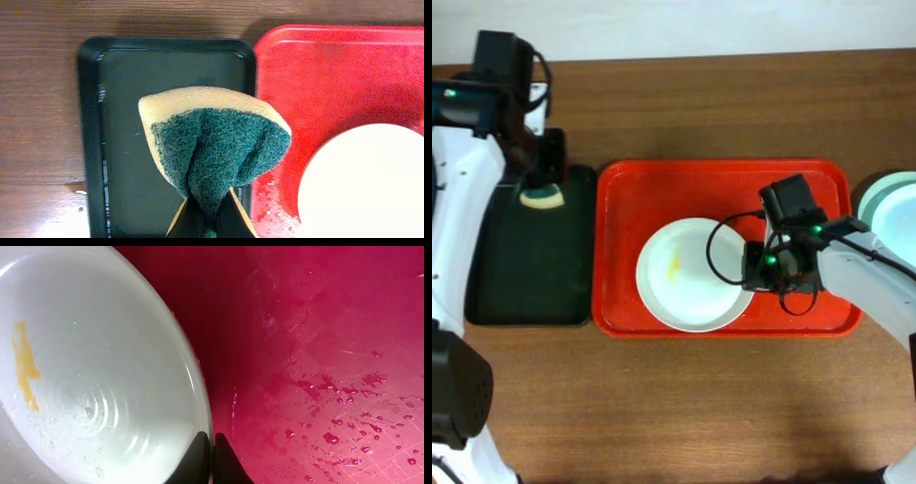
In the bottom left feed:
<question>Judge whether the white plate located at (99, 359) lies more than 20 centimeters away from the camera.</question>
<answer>no</answer>
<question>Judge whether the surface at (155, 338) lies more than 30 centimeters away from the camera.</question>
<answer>no</answer>
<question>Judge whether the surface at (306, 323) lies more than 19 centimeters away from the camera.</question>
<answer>no</answer>
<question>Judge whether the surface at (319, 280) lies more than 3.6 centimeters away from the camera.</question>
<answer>yes</answer>
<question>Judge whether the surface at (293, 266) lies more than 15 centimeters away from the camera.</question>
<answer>no</answer>
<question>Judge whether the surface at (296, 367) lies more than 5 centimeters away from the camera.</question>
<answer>yes</answer>
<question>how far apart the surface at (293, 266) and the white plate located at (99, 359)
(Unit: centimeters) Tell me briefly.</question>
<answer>The distance is about 10.7 centimeters.</answer>
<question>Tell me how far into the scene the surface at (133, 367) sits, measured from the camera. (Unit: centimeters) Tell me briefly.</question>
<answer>Looks like 11.3 centimeters.</answer>
